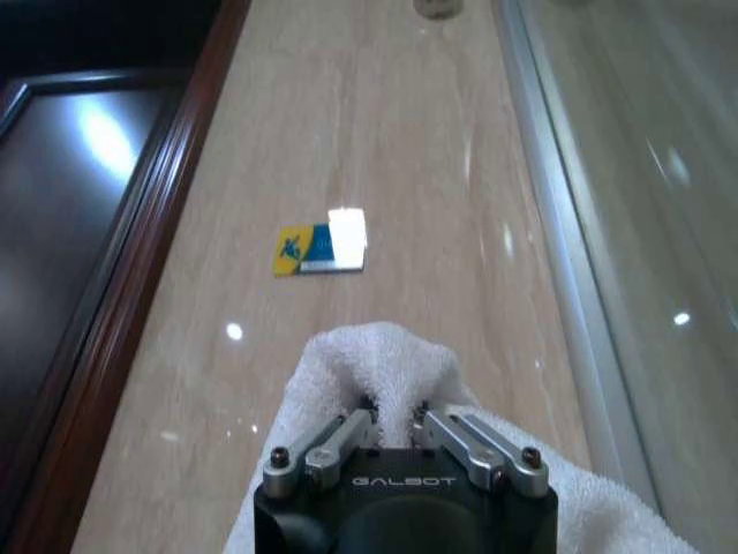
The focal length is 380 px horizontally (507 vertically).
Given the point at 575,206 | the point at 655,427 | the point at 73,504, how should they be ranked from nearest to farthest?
the point at 655,427 → the point at 73,504 → the point at 575,206

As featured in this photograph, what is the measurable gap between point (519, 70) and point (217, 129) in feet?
1.61

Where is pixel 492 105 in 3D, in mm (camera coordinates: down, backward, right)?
(-208, -582, 188)

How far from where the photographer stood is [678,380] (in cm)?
35.5

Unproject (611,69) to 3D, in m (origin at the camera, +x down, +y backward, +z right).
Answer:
(-0.247, -0.573, 0.369)

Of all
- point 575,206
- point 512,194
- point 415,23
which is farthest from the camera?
point 415,23

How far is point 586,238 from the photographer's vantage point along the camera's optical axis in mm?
414

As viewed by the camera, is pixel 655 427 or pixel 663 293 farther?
pixel 663 293

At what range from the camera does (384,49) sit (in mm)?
678

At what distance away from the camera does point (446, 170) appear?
0.53m

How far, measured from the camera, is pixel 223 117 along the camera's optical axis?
64.0cm

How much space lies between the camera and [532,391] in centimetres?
38.1

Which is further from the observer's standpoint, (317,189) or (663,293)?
(317,189)

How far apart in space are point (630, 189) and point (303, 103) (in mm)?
490

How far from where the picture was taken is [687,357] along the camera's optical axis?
1.201 feet

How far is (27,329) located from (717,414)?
0.92 m

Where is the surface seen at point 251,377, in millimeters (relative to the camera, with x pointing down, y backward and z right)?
(79, -421, -134)

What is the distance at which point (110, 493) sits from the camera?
378 millimetres

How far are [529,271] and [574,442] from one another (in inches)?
6.04

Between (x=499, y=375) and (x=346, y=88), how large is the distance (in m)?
0.44

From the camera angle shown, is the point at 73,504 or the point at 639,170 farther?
the point at 639,170

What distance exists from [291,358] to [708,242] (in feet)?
1.59

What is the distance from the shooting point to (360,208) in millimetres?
516
